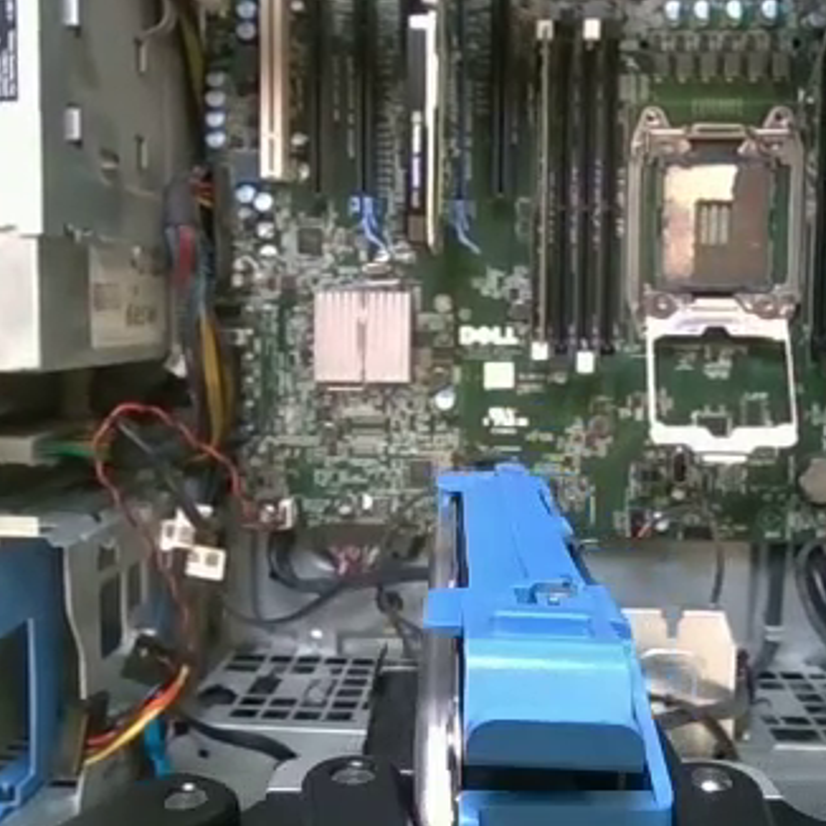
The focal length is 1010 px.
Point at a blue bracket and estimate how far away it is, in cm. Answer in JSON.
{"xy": [556, 692], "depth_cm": 10.3}
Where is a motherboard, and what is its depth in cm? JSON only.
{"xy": [566, 155], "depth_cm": 45.1}
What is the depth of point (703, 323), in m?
0.448
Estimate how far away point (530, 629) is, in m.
0.116
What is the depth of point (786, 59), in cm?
43.8
